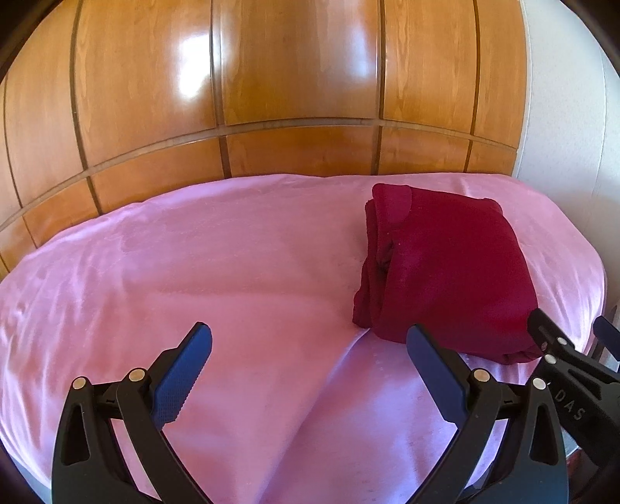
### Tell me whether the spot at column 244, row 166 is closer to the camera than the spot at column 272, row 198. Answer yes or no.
No

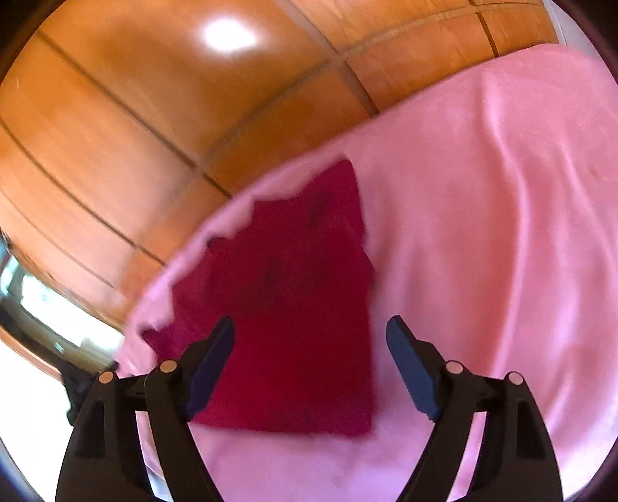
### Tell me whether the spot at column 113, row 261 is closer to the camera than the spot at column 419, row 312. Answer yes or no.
No

